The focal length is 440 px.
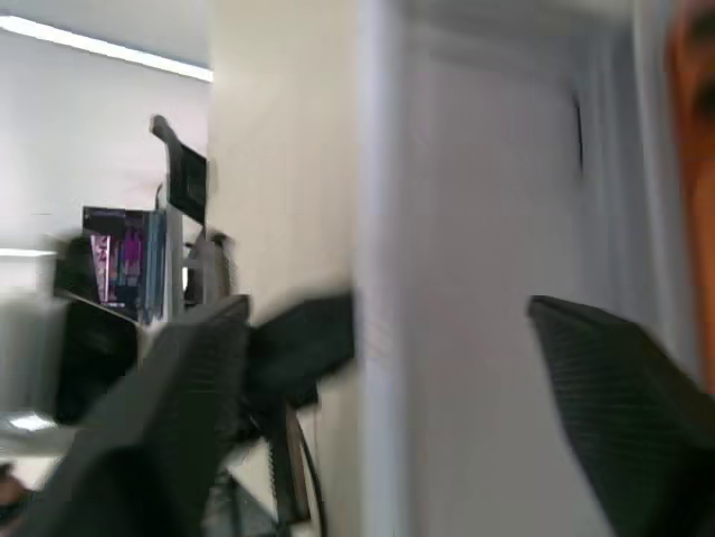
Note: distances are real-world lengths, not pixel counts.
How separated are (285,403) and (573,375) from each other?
0.350ft

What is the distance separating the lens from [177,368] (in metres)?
0.065

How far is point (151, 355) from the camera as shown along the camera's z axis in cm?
7.0

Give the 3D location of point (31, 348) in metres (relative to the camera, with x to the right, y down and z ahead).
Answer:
(-0.097, 0.024, 0.132)

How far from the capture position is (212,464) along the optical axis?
0.074 meters

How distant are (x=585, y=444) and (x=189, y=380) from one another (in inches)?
2.74

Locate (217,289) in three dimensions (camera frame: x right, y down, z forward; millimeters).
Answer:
(-48, 8, 159)

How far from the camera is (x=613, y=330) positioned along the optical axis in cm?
7.4

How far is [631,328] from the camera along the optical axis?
0.074m

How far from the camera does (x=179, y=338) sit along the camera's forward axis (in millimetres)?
71

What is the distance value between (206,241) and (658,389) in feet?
0.485

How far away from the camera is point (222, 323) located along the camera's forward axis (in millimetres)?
82

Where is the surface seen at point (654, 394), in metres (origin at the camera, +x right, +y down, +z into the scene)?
(0.044, 0.018, 0.063)

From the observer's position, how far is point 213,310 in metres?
0.085

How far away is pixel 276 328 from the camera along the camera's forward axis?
0.473 feet
